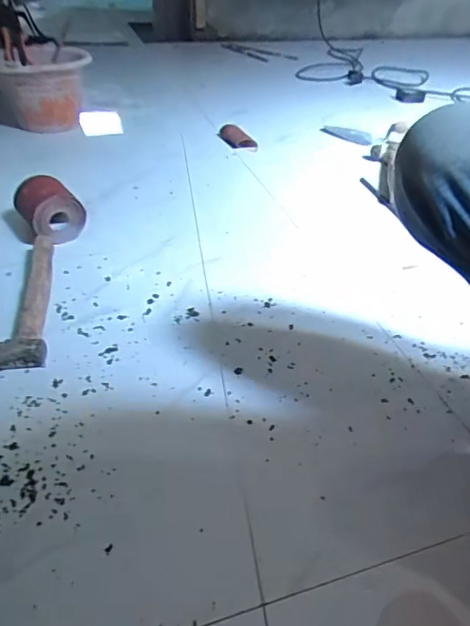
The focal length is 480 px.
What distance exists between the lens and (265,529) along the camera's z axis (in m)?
0.447

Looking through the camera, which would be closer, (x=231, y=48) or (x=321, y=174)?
(x=321, y=174)

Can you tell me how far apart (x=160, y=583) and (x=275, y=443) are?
184 millimetres

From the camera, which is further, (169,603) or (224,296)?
(224,296)

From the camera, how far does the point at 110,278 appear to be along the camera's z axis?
78.0 centimetres

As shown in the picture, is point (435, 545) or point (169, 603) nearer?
point (169, 603)

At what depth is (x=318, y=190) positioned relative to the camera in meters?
1.301

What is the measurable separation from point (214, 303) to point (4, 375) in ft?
0.988

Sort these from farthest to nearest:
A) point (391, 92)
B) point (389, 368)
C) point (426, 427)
point (391, 92) > point (389, 368) > point (426, 427)

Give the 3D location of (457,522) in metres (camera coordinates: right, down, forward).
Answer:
(0.215, 0.203, 0.449)

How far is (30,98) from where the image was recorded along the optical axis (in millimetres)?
1325

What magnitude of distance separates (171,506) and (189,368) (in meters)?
0.193

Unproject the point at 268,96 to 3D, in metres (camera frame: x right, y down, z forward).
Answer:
(0.129, -0.823, 1.854)

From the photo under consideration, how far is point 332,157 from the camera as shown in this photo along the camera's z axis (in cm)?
127.5

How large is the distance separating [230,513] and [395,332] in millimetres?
375

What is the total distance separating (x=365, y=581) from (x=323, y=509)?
74 millimetres

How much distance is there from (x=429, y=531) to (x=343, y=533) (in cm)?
8.2

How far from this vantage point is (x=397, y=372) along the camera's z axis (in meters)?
0.612

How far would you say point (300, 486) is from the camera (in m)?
0.481

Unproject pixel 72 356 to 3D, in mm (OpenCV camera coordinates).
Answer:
(-215, 59, 635)

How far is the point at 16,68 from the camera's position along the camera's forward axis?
1237mm

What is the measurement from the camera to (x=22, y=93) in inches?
51.45

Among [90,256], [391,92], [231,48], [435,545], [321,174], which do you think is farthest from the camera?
[231,48]
